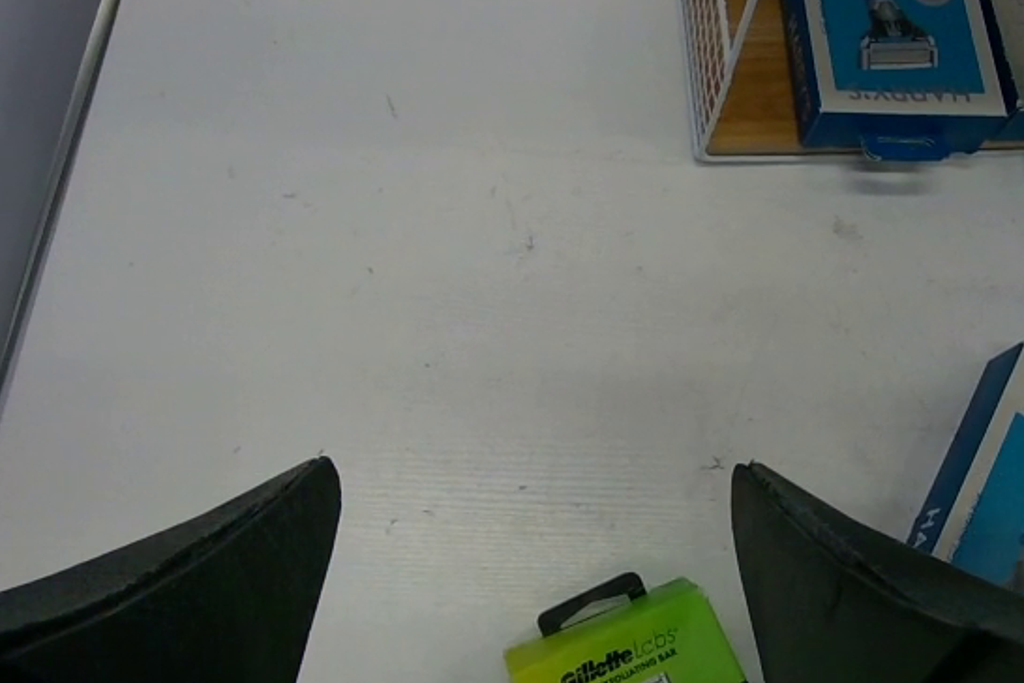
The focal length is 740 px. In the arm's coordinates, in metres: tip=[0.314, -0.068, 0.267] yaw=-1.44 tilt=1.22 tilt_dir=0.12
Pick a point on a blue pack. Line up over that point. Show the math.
Blue pack: at (893, 66)
Where the gripper would land: (542, 578)
Offset right in the picture ≈ 0.202 m
Offset up in the picture ≈ 0.292 m
Picture right, in the arm's axes = (cos(yaw), sin(yaw)) = (cos(-1.44), sin(-1.44)) = (0.130, -0.991)
Picture up, in the arm's axes = (-sin(yaw), cos(yaw)) = (0.991, 0.130)
Move = offset right × picture right + offset up × picture up = 0.202 × (0.130, -0.991) + 0.292 × (0.991, 0.130) = (0.316, -0.162) m
Target = tip + move = (0.314, -0.068) + (0.316, -0.162) = (0.630, -0.230) m
Length of the move = √(0.316² + (-0.162)²) = 0.355 m
Lined up already (within 0.02 m)? 0.355 ≥ 0.02, so no
